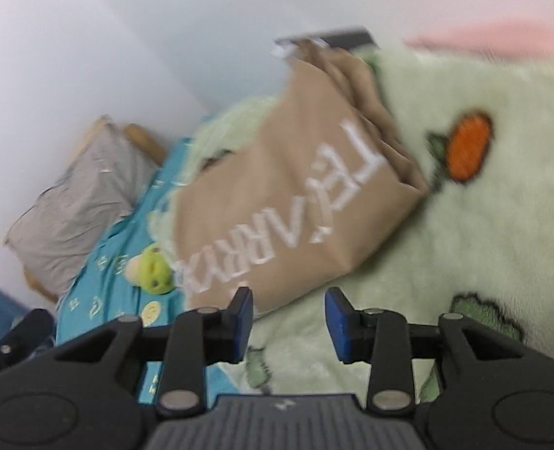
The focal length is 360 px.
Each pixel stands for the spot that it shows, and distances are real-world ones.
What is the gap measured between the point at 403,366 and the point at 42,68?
1.579m

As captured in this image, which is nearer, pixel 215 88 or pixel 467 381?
pixel 467 381

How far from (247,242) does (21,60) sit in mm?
1430

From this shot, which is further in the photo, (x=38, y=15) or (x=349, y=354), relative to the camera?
(x=38, y=15)

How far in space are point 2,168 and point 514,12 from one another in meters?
1.654

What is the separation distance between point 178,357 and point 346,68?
9.08 inches

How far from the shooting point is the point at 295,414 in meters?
0.055

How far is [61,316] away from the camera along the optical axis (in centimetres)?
109.3

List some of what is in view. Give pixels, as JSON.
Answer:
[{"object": "green blanket", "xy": [525, 225]}]

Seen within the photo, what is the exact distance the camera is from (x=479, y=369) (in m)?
0.061

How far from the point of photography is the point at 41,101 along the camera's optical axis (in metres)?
1.172

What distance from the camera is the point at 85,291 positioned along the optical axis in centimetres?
109.5

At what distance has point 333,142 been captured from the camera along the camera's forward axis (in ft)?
0.758

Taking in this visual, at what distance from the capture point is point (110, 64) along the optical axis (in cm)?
126.7

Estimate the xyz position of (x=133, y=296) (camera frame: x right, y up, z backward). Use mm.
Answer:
(-378, -191, -886)

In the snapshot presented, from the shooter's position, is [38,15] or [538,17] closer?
[538,17]

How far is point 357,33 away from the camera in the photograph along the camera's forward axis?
0.475 meters

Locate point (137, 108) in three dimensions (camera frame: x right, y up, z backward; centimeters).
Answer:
(-59.1, 48.2, -138.3)
